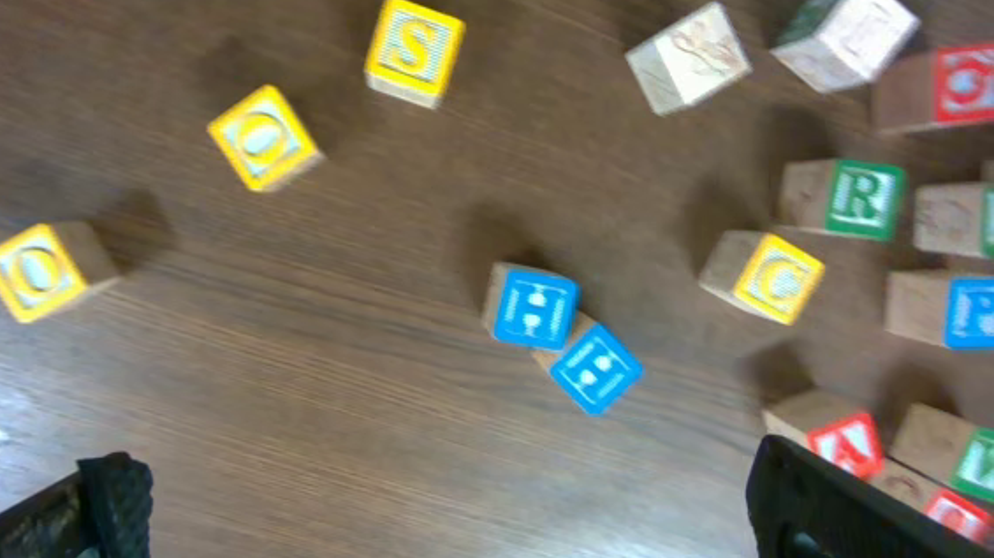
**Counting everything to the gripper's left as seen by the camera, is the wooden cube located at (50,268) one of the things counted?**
yes

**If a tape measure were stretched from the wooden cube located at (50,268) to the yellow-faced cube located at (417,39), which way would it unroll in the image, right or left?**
right

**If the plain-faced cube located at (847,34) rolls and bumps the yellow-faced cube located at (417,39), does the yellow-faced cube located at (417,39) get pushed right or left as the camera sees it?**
left

